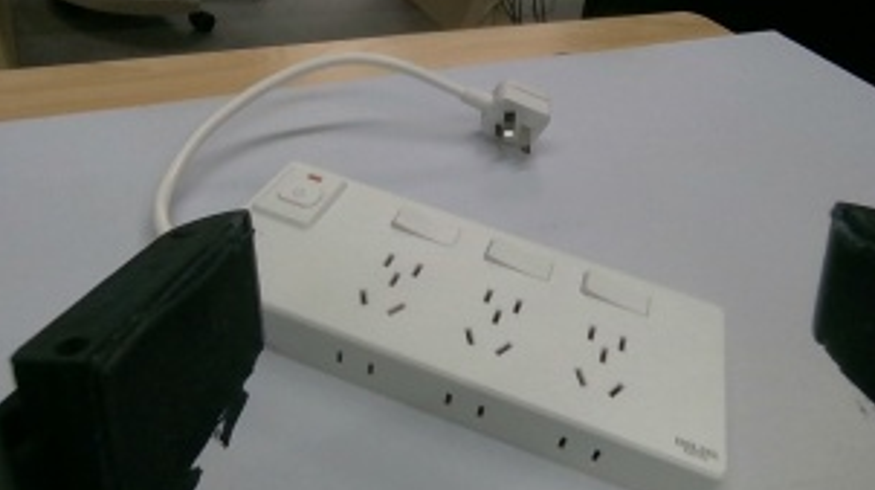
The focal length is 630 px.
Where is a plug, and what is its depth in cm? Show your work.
Position in the image: (511, 108)
Opposite edges: (488, 100), (542, 127)
Size in pixels = √((542 - 488)² + (127 - 100)²) = 60 px
Actual size ≈ 3.6 cm
Distance = focal length · actual size / size in pixels = 630 · 3.6 / 60 = 37.8 cm
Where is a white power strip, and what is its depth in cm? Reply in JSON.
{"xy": [520, 340], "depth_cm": 24.2}
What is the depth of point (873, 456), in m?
0.258
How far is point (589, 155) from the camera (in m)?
0.402
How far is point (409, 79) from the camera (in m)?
0.437
